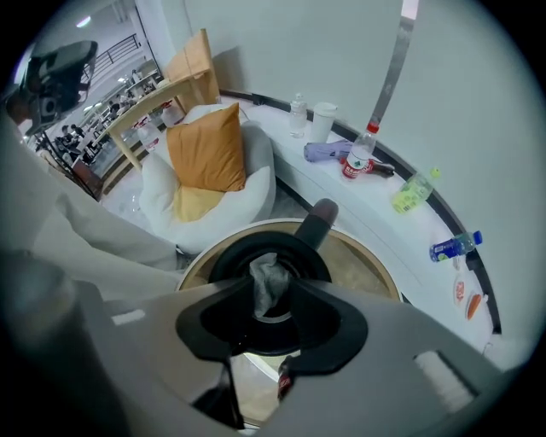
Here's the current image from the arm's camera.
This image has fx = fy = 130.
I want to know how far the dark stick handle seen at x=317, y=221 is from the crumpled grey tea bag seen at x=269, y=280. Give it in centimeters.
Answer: 6.7 centimeters
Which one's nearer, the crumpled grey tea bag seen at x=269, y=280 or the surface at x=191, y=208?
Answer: the crumpled grey tea bag seen at x=269, y=280
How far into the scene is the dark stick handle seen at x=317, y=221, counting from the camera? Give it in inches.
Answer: 4.5 inches
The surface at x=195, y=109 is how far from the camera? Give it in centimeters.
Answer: 57.7 centimeters
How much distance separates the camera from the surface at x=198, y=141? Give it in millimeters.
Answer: 484 millimeters
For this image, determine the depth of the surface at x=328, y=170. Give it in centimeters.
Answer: 47.6 centimeters
